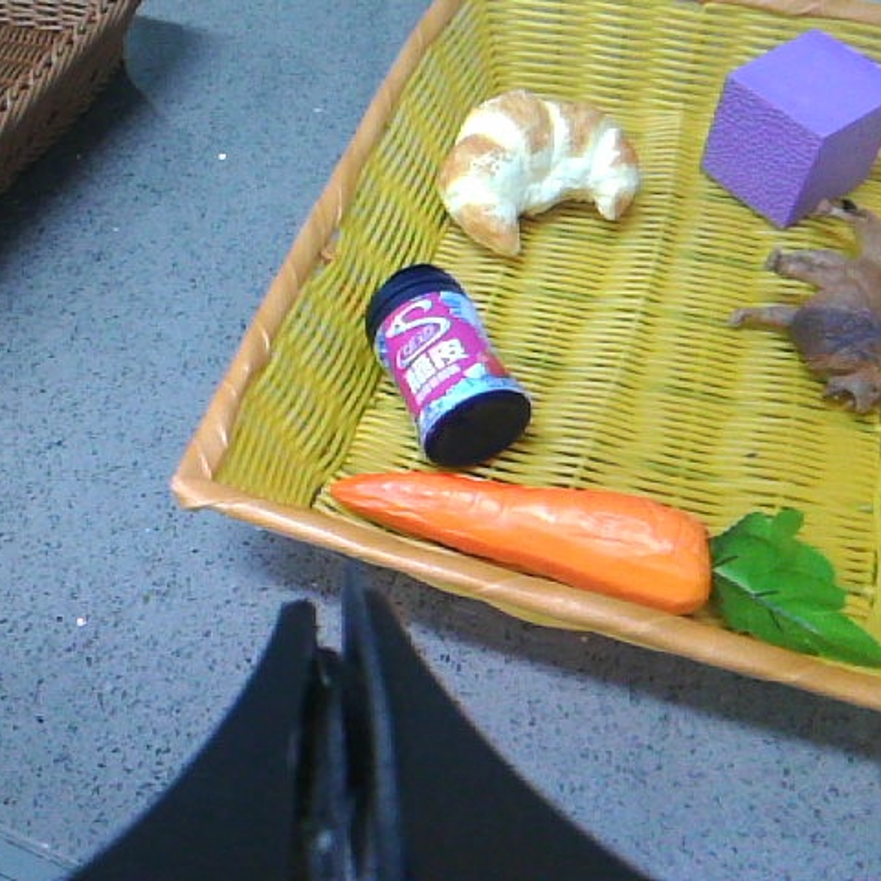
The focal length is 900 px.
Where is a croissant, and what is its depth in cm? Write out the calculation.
Location: (529, 151)
Endpoints: (441, 196), (623, 134)
Size in the image = √((623 - 441)² + (196 - 134)²) = 192 px
Actual size ≈ 9.6 cm
Distance = focal length × actual size / size in the image = 900 × 9.6 / 192 = 45.0 cm
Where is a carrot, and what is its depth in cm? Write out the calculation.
Location: (610, 542)
Endpoints: (362, 475), (708, 568)
Size in the image = √((708 - 362)² + (568 - 475)²) = 358 px
Actual size ≈ 12.7 cm
Distance = focal length × actual size / size in the image = 900 × 12.7 / 358 = 31.9 cm
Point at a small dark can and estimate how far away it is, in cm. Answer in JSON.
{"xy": [467, 404], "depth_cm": 34.8}
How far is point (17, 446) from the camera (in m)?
0.409
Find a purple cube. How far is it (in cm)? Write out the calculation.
Location: (806, 114)
Endpoints: (725, 85), (869, 168)
Size in the image = √((869 - 725)² + (168 - 85)²) = 166 px
Actual size ≈ 8.5 cm
Distance = focal length × actual size / size in the image = 900 × 8.5 / 166 = 46.1 cm
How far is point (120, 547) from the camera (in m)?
0.374
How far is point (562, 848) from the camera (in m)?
0.063
